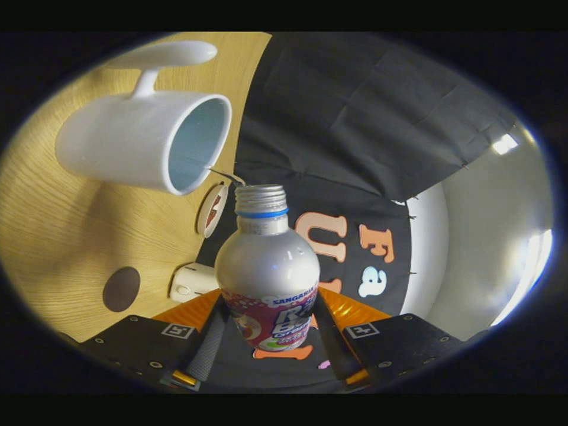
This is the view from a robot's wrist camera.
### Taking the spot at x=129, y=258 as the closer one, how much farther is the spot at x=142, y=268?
4.7 centimetres

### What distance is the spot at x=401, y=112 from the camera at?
56.9 centimetres

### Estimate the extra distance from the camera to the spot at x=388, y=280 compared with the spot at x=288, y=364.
33.4 centimetres

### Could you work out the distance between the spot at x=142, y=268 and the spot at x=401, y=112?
96.9 centimetres

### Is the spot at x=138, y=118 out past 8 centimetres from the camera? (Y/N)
N

